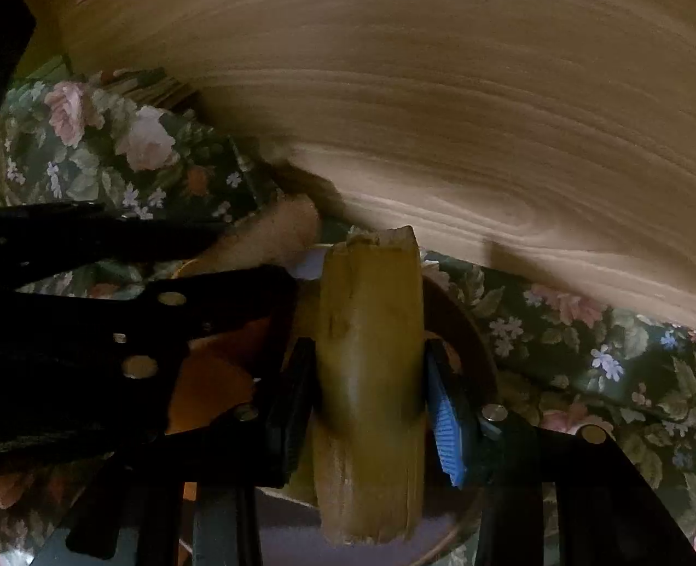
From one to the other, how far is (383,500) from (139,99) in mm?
286

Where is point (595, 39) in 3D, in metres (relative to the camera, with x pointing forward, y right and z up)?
(0.093, 0.112, 0.111)

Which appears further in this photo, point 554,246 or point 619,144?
point 554,246

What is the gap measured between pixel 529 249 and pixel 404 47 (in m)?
0.15

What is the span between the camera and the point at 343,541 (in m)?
0.09

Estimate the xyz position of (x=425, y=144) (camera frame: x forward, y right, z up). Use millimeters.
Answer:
(184, 45, 81)

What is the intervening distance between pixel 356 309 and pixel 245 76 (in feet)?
0.63

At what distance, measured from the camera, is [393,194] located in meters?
0.22

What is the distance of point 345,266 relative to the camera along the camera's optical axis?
0.11 meters

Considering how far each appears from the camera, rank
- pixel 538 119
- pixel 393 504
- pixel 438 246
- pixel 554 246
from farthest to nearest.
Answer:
pixel 438 246
pixel 554 246
pixel 538 119
pixel 393 504

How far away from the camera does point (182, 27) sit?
0.18 metres

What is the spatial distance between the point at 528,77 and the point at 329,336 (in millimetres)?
151

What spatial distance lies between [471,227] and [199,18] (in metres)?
0.24

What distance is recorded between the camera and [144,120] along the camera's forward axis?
166 mm

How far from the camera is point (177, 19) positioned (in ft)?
0.57

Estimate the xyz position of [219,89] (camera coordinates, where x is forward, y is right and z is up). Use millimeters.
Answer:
(213, -100, 144)

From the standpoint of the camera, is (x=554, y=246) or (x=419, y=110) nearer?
(x=419, y=110)

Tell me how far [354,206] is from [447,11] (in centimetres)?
15.0

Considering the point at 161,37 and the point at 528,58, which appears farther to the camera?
the point at 161,37

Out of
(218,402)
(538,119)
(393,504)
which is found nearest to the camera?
(393,504)

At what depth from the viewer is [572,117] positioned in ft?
0.42

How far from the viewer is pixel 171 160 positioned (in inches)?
7.63

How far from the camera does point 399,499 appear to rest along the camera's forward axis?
90 mm
